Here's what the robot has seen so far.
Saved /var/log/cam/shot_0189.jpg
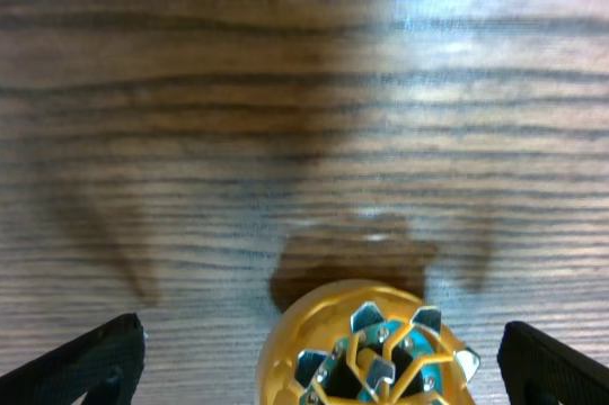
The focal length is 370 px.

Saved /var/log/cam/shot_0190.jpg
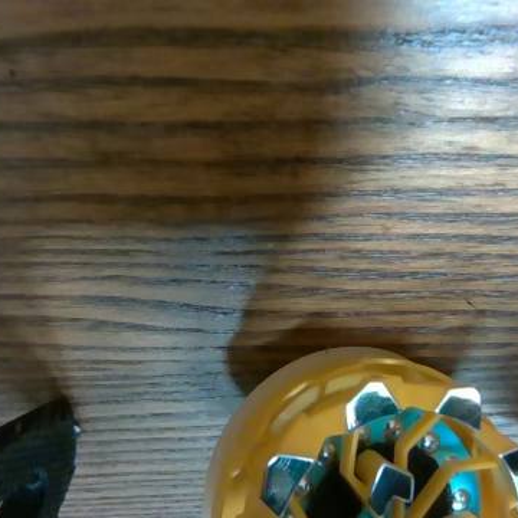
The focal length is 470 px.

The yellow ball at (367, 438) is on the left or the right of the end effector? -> right
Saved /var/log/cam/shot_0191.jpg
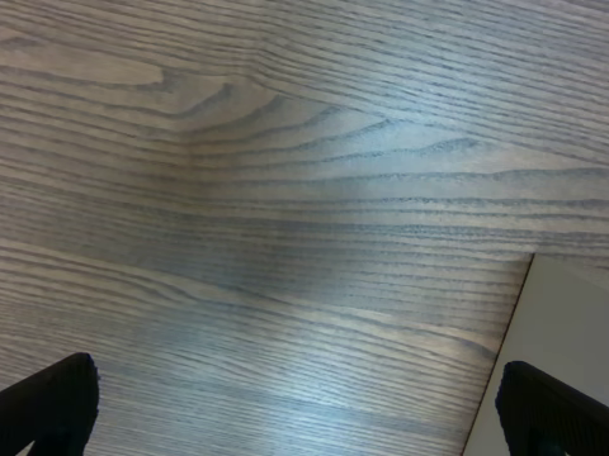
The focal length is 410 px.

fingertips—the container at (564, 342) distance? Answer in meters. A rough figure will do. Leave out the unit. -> 0.18
